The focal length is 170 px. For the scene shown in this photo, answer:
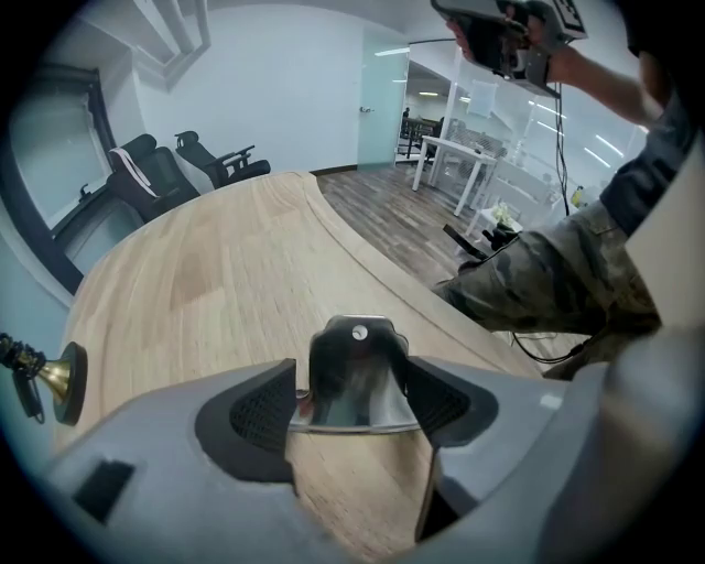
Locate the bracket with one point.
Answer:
[355, 369]

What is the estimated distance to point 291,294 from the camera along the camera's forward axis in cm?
16.2

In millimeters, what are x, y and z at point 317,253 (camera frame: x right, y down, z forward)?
(-42, -33, 201)

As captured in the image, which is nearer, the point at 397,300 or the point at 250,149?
the point at 397,300

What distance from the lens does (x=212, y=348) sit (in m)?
0.12

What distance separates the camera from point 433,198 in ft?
6.68

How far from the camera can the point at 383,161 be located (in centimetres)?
264.0

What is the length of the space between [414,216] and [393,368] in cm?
189.9

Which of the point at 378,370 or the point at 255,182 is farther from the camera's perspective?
the point at 255,182

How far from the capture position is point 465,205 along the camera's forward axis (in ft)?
6.65

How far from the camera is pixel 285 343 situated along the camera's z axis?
0.433ft

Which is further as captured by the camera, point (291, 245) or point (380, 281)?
point (291, 245)

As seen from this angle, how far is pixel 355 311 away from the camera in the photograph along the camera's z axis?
6.13 inches

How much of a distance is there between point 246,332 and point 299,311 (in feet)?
0.17

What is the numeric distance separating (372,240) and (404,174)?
2089 mm

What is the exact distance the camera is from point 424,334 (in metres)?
0.14

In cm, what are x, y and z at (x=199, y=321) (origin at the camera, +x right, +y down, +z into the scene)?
(-15.6, 4.2, 13.3)

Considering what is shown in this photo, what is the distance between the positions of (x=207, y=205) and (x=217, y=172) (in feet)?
3.21
